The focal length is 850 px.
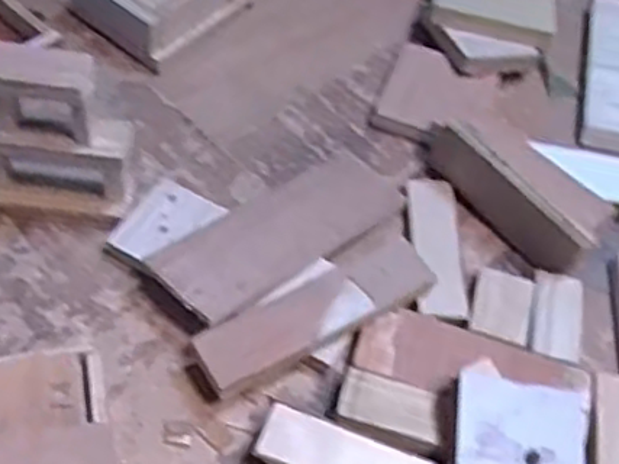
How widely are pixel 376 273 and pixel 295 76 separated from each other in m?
0.23

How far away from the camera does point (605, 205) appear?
65.2 centimetres

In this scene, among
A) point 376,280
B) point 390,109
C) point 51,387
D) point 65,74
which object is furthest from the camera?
point 390,109

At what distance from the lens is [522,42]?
2.542ft

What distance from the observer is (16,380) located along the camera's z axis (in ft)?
1.58

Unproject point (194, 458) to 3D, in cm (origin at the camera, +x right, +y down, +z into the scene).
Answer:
(-7.5, 14.8, 54.9)

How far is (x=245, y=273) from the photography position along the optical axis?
0.60m

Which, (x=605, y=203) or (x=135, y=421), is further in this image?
(x=605, y=203)

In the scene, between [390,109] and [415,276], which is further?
[390,109]

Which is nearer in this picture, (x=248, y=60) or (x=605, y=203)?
(x=605, y=203)

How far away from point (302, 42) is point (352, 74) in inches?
2.31

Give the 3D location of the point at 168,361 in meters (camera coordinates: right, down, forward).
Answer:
(-0.098, 0.091, 0.589)

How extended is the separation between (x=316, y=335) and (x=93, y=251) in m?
0.19

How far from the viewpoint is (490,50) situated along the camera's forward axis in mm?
774

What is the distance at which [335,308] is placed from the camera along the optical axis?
0.59m

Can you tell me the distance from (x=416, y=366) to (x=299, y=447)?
0.11 meters

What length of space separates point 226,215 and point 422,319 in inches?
6.47

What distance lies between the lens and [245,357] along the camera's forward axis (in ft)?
1.83

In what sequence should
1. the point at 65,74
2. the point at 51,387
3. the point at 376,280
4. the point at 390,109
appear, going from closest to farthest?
the point at 51,387, the point at 65,74, the point at 376,280, the point at 390,109

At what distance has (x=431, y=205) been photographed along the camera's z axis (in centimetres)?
68.0

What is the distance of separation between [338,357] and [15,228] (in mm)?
265

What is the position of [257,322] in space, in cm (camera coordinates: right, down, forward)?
(-3.5, 6.1, 57.4)

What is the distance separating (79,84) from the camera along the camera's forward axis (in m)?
0.55
